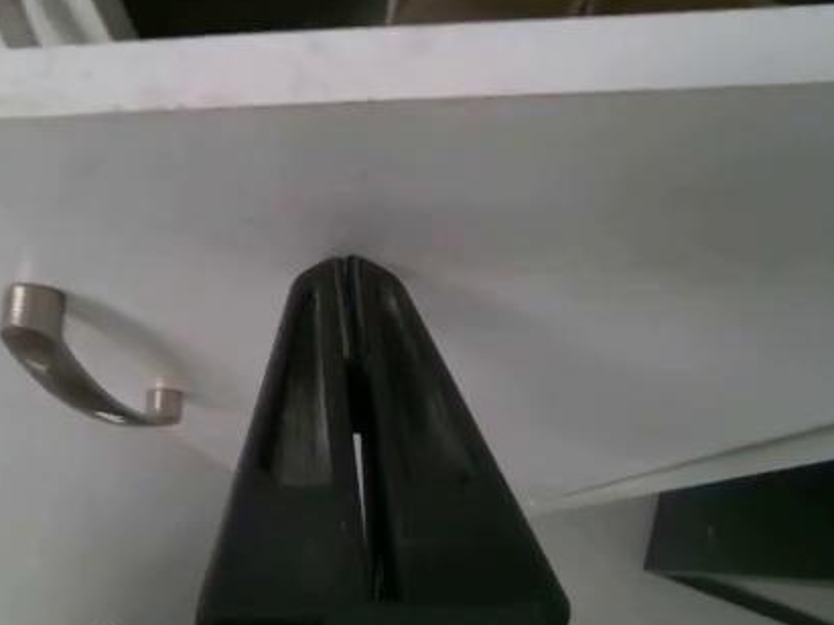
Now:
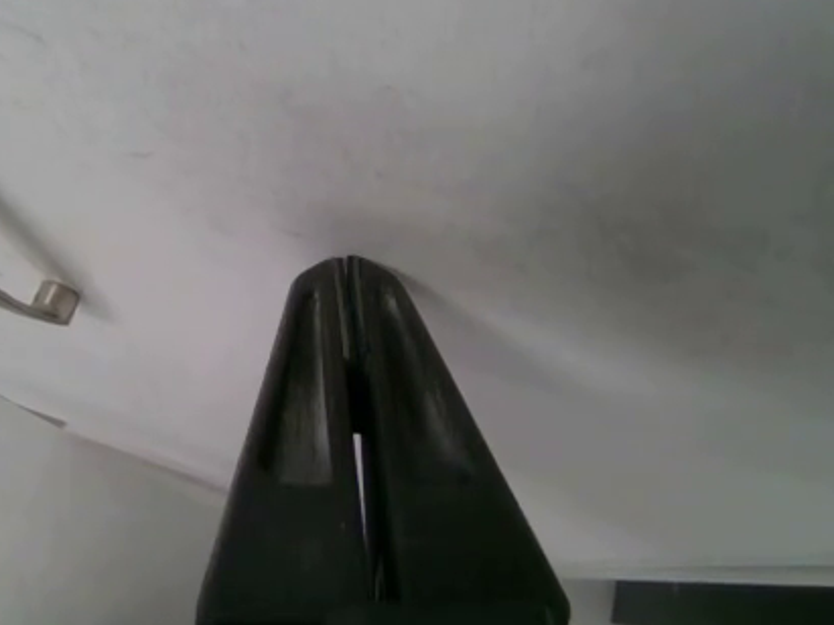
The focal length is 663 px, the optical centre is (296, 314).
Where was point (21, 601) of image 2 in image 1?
[93, 514]
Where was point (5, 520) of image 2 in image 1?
[79, 441]
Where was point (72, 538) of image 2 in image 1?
[140, 460]
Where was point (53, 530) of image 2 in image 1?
[123, 452]
